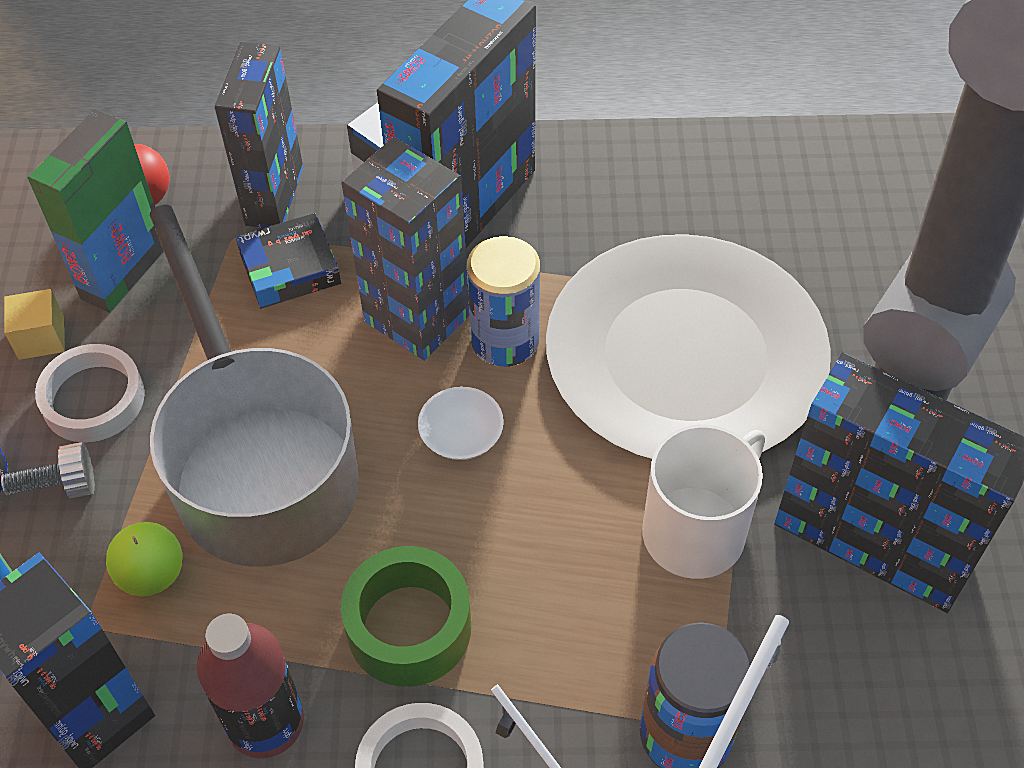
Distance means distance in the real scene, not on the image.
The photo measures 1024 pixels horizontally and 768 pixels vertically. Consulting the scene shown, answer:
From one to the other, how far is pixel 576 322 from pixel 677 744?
44.9 cm

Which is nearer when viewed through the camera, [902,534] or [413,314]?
[902,534]

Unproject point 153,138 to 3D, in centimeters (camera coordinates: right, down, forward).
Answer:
(-38.9, -26.6, 149.7)

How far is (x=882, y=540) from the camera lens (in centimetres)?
114.6

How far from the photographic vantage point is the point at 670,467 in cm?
119.8

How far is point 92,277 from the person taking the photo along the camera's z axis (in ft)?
4.329

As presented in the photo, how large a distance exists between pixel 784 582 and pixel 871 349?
22.1cm

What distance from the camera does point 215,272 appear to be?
1391 millimetres

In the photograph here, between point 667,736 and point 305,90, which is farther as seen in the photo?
point 305,90

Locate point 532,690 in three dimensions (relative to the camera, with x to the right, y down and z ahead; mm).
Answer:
(17, 253, 1139)

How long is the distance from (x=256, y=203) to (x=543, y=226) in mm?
292

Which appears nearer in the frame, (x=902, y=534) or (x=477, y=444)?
(x=902, y=534)

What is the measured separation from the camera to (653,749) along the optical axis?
3.540 ft

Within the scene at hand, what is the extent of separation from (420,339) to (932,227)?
19.46 inches

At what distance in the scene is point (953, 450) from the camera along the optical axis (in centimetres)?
103.6

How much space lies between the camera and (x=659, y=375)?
4.297 feet

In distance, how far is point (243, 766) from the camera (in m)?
1.106
